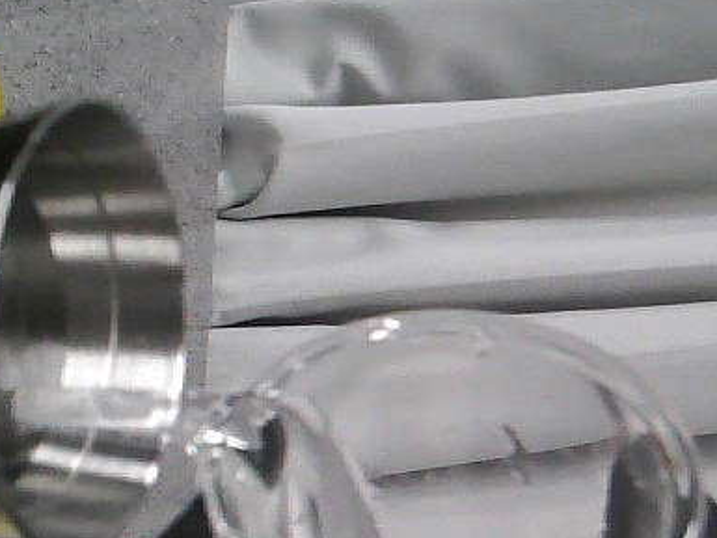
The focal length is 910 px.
[INFO] pixel (81, 201) camera depth: 108 mm
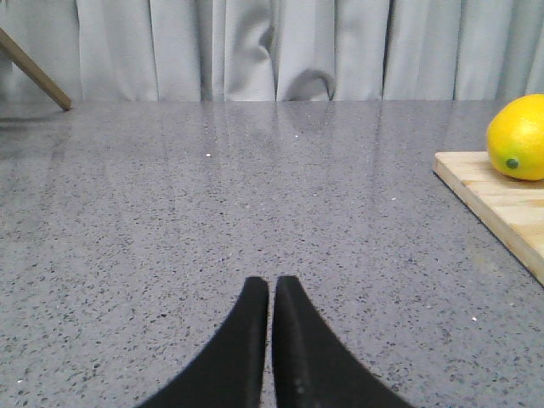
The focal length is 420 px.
[INFO] pixel (5, 308) camera depth: 244 mm
